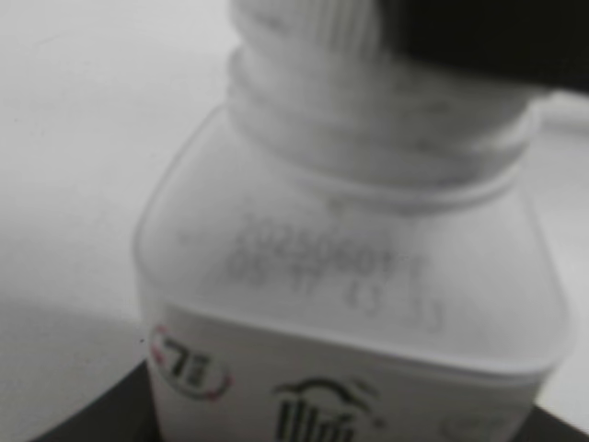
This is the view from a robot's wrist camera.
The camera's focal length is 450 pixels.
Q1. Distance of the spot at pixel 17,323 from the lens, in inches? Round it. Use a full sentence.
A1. Relative to the camera, the spot at pixel 17,323 sits at a depth of 6 inches.

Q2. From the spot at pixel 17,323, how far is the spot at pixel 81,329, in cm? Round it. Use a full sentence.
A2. Between the spot at pixel 17,323 and the spot at pixel 81,329, the distance is 2 centimetres.

